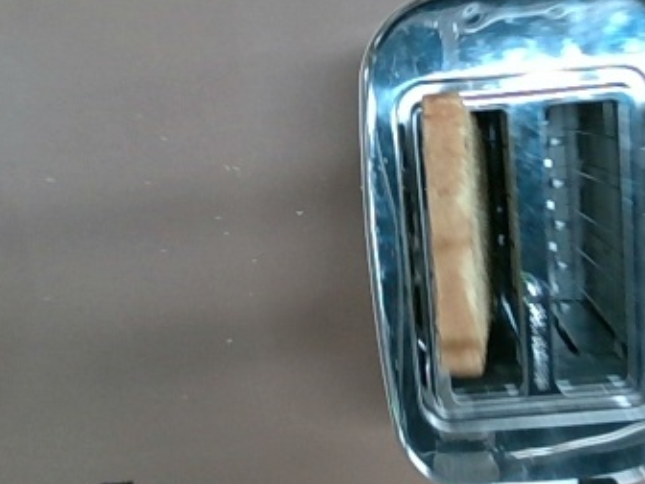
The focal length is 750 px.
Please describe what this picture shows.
The picture shows a shiny metal two-slot toaster with a slice of bread in its left slot, on a plain brownish surface scattered with a few crumbs.
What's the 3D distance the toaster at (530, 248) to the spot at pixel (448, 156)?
I'd say 73 mm.
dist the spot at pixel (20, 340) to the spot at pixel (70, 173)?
My estimate is 134 mm.
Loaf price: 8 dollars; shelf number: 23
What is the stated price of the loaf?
8 dollars
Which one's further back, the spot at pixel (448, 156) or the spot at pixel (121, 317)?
The spot at pixel (121, 317) is further.
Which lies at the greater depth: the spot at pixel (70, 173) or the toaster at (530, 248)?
Farther: the spot at pixel (70, 173)
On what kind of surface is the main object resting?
It is resting on a plain, brownish-grey surface with a few small crumbs on it.
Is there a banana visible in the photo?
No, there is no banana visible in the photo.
